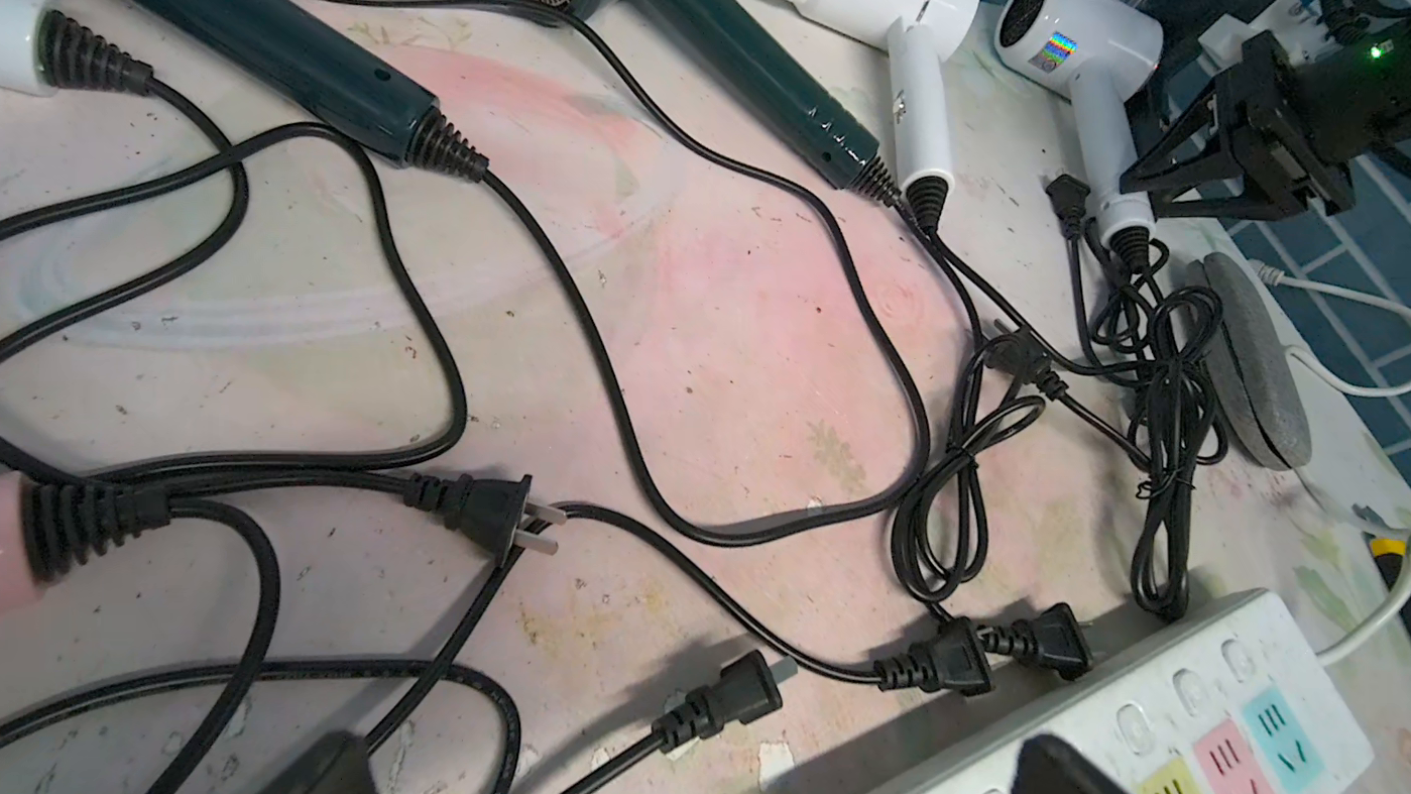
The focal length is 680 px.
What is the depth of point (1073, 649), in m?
0.287
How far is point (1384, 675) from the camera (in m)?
0.391
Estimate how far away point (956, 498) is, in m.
0.323
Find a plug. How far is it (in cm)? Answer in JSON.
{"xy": [740, 697], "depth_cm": 21.8}
